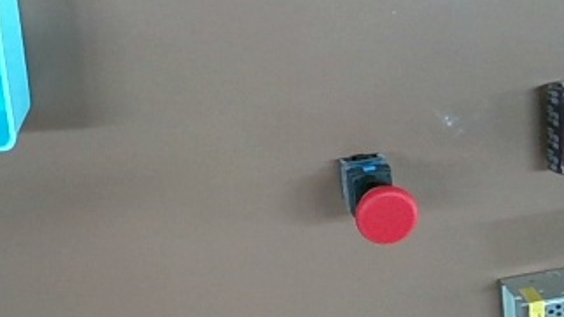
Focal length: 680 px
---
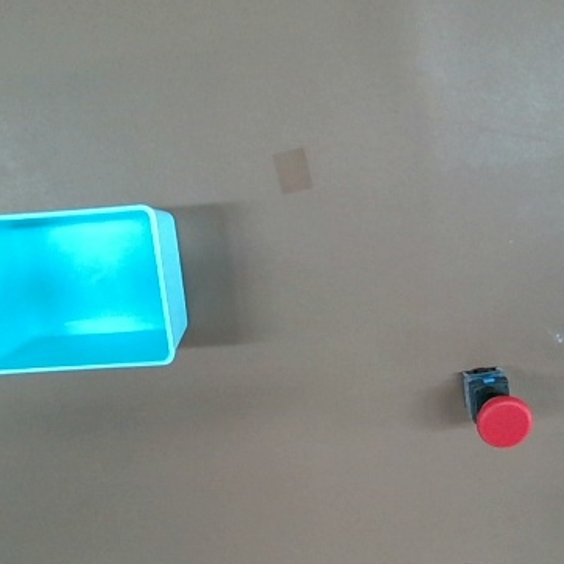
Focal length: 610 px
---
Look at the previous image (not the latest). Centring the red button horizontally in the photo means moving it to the left.
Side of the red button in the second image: right.
